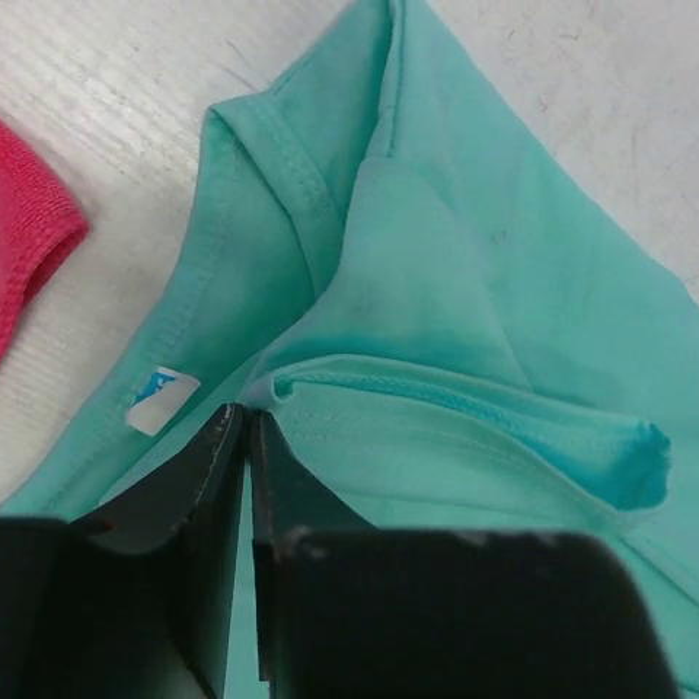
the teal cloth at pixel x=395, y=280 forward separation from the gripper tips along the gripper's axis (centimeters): 5.8
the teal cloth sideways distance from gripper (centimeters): right 4.7
